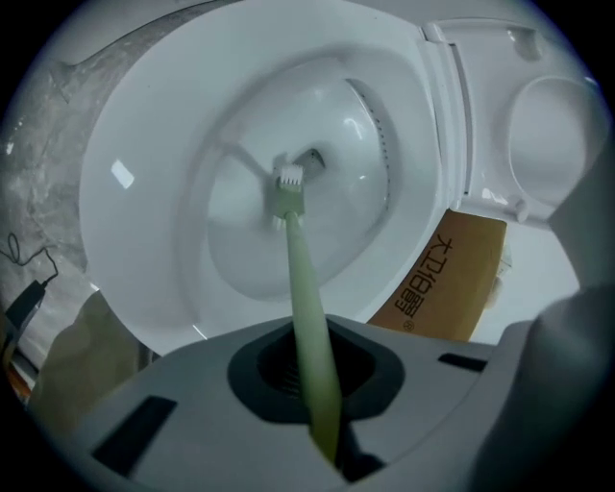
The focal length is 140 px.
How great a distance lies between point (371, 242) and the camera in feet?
0.853

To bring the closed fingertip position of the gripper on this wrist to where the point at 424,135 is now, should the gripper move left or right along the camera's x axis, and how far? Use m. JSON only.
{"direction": "right", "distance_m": 0.180}

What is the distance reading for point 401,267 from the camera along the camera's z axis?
20.3 cm

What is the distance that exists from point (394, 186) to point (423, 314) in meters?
0.393

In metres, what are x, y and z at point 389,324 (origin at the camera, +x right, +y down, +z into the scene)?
(0.261, 0.253, 0.402)

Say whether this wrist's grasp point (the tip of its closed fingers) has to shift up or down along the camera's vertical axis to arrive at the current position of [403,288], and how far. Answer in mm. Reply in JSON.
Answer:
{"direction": "down", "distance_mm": 93}

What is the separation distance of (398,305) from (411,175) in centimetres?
39.8

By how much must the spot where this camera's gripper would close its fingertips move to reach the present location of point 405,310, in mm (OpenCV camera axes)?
(303, 156, 288)

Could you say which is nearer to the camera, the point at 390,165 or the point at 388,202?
the point at 390,165

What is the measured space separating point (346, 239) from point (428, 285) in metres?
0.350

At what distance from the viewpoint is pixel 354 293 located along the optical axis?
20.1 centimetres

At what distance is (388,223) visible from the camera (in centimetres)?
26.2

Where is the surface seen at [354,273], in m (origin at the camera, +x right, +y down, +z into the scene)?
(0.073, 0.044, 0.227)

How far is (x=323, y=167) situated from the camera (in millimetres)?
348

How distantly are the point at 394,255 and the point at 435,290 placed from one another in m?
0.338

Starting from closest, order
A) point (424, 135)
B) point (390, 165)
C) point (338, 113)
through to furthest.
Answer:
point (424, 135), point (338, 113), point (390, 165)

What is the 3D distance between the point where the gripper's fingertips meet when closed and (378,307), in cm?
14.4

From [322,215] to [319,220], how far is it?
0.55 inches

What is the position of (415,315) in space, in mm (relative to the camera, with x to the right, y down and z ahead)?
(335, 219, 371)

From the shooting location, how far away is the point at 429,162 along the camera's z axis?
19.0 cm

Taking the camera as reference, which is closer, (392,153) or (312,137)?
(392,153)

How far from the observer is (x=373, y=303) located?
0.188 meters

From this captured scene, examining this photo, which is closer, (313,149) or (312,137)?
(312,137)

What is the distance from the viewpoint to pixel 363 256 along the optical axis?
245 millimetres

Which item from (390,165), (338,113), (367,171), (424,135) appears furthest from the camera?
(367,171)

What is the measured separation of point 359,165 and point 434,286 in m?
0.443

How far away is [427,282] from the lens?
401 millimetres
